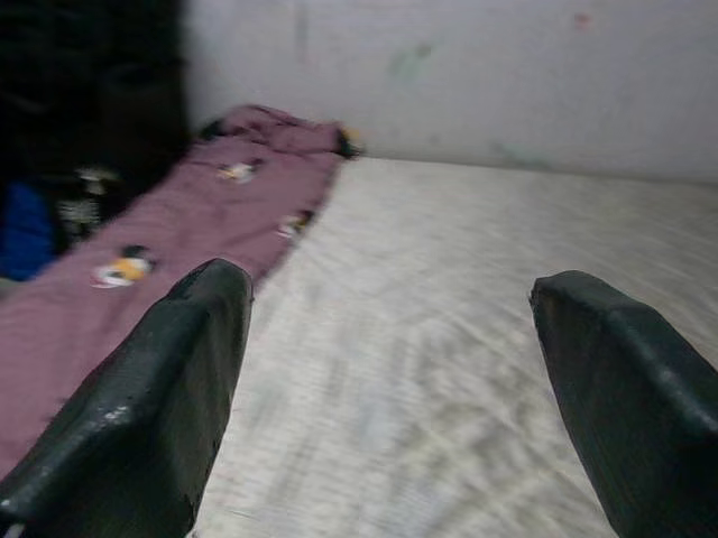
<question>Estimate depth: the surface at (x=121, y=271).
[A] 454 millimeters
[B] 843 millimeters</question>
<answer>[B] 843 millimeters</answer>
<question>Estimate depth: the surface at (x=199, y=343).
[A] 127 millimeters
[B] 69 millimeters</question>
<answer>[B] 69 millimeters</answer>
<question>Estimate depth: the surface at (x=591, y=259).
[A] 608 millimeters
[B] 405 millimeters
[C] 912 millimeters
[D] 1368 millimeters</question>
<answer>[C] 912 millimeters</answer>
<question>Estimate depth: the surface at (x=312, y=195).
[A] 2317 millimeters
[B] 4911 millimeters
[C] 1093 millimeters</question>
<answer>[C] 1093 millimeters</answer>
